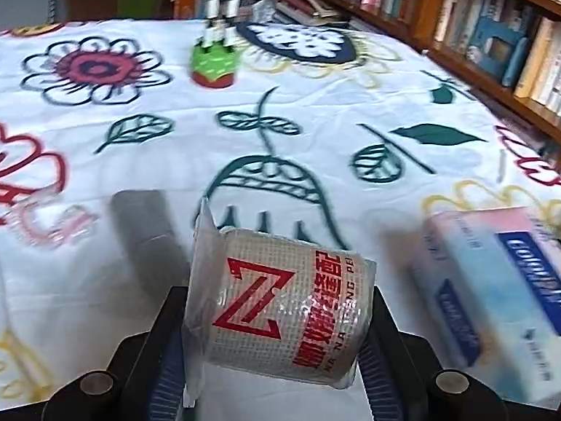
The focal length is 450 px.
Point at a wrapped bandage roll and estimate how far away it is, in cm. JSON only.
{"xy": [287, 313], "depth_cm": 10.1}
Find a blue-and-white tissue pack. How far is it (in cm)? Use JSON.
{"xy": [512, 309], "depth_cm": 19.0}
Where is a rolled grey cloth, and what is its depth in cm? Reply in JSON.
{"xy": [148, 240], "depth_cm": 23.1}
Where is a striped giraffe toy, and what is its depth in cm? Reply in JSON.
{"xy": [219, 25], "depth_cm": 39.3}
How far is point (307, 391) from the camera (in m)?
0.196
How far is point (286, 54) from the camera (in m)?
0.502
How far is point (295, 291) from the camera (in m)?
0.102
